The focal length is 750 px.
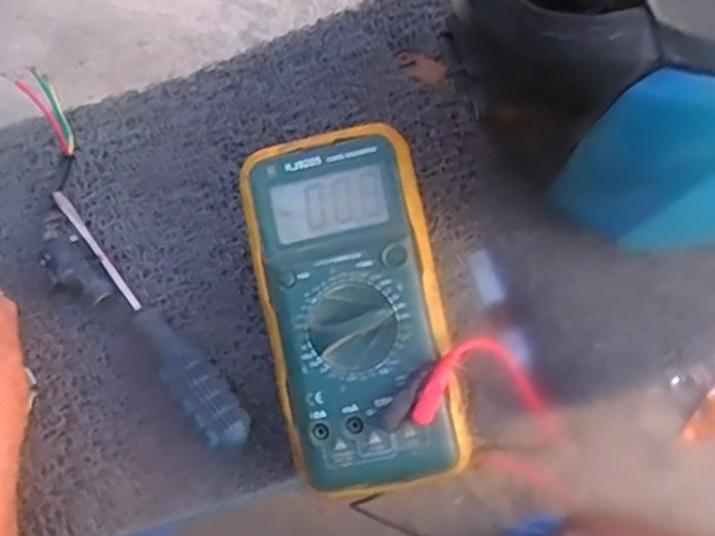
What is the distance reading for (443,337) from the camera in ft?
1.275

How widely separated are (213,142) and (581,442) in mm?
479

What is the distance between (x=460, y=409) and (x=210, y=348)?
0.148 meters

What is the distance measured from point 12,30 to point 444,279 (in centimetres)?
76.7

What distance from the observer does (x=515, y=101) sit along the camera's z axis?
32.2 centimetres

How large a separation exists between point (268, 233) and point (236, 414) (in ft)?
0.323

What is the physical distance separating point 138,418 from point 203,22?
627 mm

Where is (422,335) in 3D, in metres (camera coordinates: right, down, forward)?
(0.033, 0.034, 0.383)

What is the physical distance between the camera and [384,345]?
0.384 metres

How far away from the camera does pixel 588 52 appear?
29.1 centimetres

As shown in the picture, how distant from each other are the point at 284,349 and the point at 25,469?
0.554 feet

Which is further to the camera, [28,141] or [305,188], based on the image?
[28,141]

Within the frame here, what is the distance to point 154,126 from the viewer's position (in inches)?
19.53

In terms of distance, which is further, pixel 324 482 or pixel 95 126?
pixel 95 126

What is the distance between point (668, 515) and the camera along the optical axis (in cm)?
71.8

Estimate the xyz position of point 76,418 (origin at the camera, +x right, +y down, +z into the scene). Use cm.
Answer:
(-16.1, 8.6, 42.8)

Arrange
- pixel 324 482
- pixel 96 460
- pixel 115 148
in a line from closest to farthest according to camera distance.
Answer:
pixel 324 482 < pixel 96 460 < pixel 115 148

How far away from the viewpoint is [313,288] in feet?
1.276

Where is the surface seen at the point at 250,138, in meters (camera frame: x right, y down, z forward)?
(-0.068, -0.083, 0.477)

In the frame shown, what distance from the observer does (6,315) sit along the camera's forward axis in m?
0.384

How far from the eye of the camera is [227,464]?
425 millimetres

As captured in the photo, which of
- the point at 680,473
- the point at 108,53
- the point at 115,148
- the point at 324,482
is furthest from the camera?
the point at 108,53
